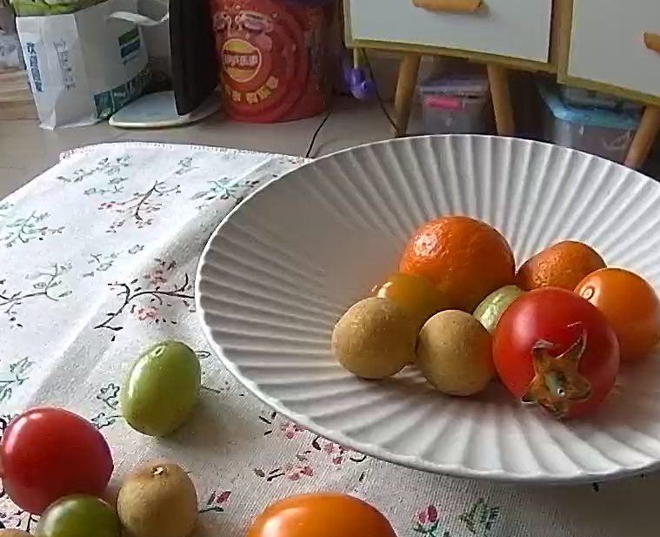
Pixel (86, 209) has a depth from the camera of 38 cm.
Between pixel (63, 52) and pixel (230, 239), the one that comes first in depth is pixel (230, 239).
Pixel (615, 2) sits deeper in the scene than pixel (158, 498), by 73 cm.
